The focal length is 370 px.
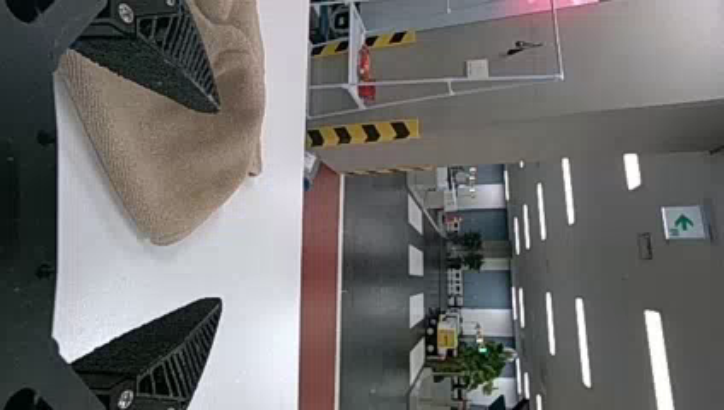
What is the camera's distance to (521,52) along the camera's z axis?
86.07 inches

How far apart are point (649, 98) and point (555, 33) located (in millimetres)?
603

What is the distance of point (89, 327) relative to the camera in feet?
0.882

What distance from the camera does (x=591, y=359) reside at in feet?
17.534

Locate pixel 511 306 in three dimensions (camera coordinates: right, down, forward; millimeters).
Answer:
(5152, 3696, 13233)

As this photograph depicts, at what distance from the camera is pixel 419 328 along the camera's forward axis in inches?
297.17

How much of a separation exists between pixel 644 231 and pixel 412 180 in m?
4.042

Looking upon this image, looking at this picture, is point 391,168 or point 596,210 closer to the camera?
point 391,168

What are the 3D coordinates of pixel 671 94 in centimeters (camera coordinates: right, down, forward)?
(159.3, -56.9, 192.3)

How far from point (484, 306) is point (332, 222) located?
12108 mm

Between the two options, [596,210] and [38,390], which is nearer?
[38,390]

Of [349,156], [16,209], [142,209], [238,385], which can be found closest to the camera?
[16,209]

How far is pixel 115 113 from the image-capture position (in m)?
0.292

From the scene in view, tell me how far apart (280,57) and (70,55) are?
353 millimetres

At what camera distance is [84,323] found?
0.265m

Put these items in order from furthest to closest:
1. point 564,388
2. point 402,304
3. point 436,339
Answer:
point 436,339 > point 564,388 > point 402,304

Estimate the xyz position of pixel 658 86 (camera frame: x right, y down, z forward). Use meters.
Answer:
(1.543, -0.622, 1.949)

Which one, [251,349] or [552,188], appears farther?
[552,188]

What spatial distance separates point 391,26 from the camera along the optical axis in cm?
252.4

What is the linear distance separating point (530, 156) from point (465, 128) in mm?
775

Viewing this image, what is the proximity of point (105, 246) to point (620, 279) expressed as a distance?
5081 millimetres

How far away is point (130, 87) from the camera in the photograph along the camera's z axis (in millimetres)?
309

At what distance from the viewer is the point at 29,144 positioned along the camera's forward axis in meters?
0.095
